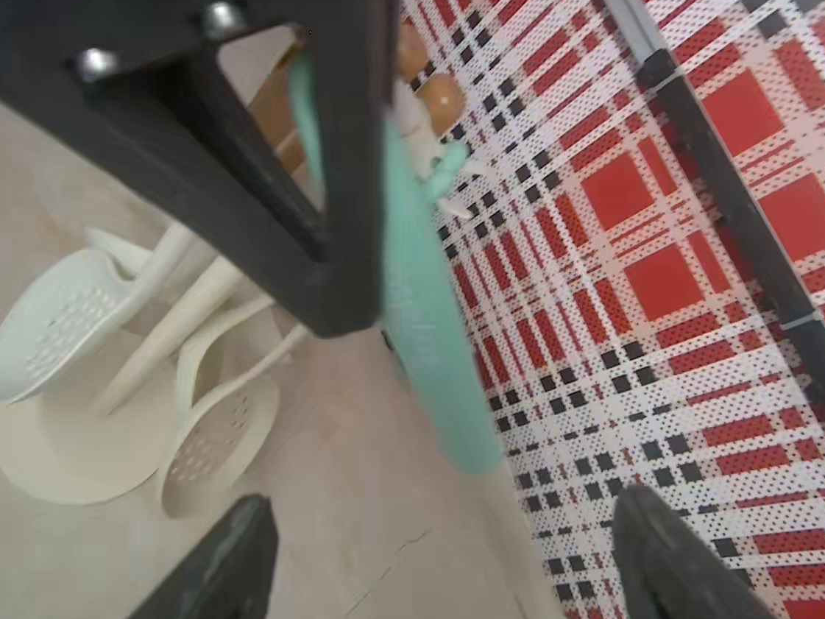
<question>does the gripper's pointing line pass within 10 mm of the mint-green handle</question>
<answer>no</answer>
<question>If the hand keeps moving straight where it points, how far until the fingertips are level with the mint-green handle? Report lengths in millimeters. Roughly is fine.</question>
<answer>35 mm or so.</answer>
